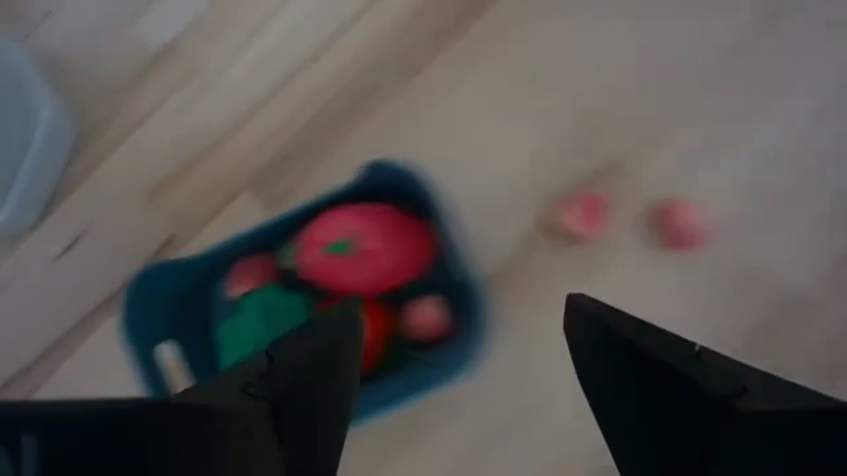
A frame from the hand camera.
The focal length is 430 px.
Does the teal tupperware lie within pixel columns width / 2 to width? -> no
If I tell a helper to swap the teal tupperware with the red tomato at [363, 246], in which direction would they carry the teal tupperware across the image, right or left? -> right
Rejecting the object shown lower in the frame, which of the teal tupperware or the red tomato at [363, 246] would be chosen? -> the red tomato
Which of the red tomato at [363, 246] or the teal tupperware leaves more empty space between itself and the top of the image? -> the teal tupperware
